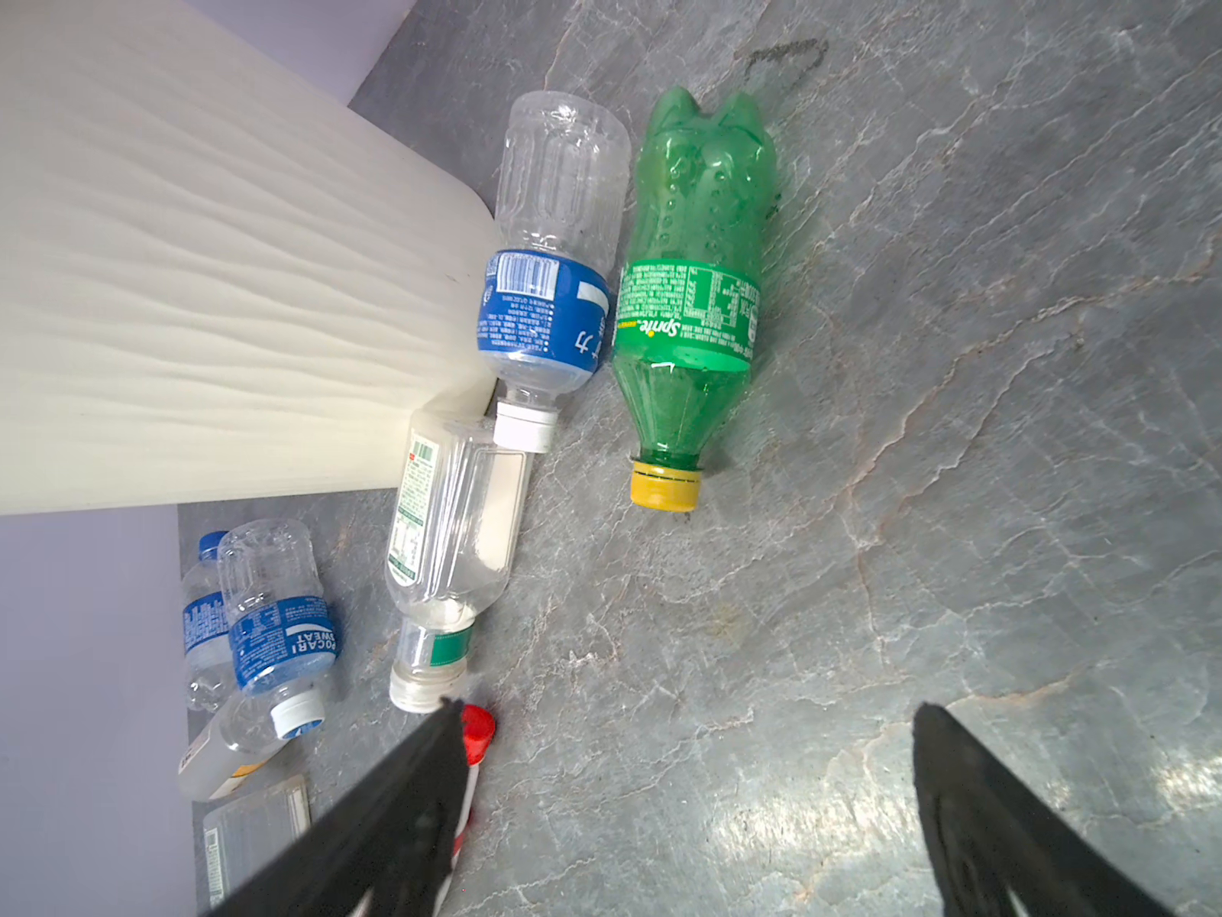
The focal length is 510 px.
How wide is the green bottle where the fingers would close on it? Tell me briefly.
=> Best guess: 5.7cm.
Estimate the camera's range to the green bottle. Tell me briefly.
=> 20.3cm from the camera.
